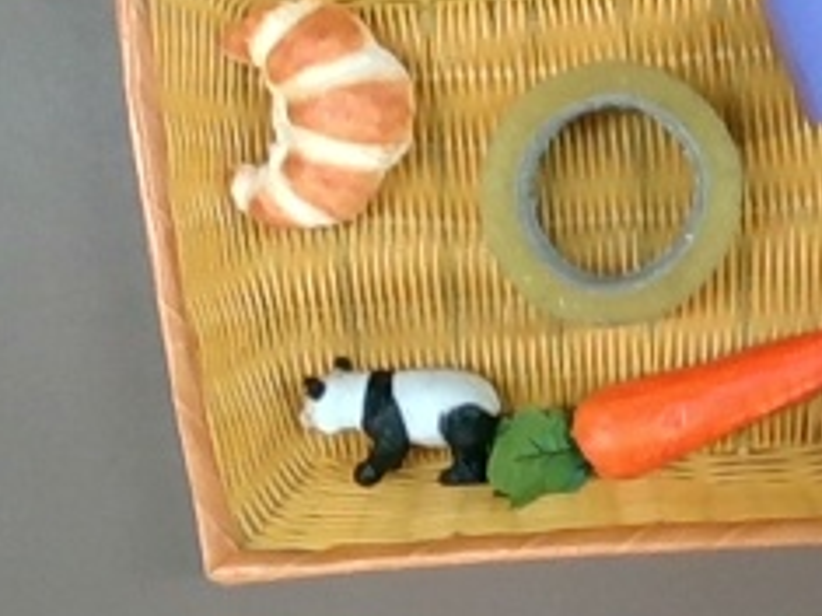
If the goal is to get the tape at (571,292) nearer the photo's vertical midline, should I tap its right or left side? right
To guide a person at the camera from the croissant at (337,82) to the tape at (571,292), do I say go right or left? right
